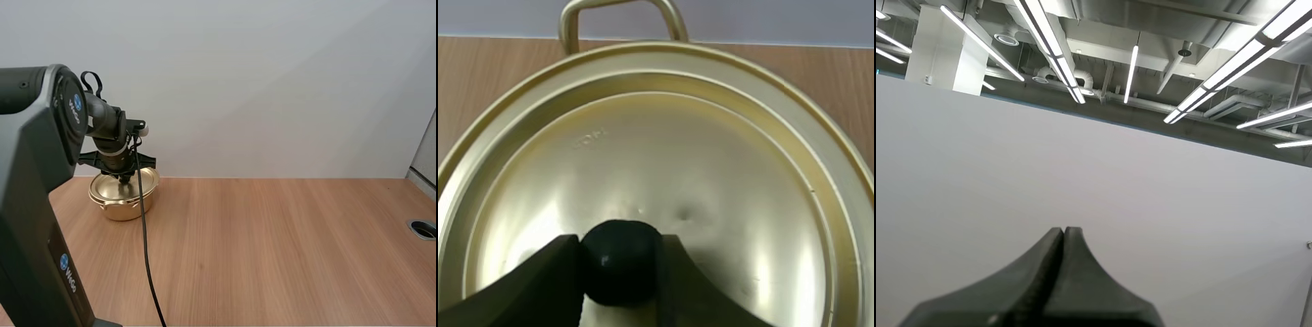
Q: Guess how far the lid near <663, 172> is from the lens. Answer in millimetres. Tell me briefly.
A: The camera is 151 mm from the lid near <663, 172>.
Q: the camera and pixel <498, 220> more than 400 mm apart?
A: no
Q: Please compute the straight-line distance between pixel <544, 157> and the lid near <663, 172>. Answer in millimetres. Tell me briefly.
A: Around 48 mm.
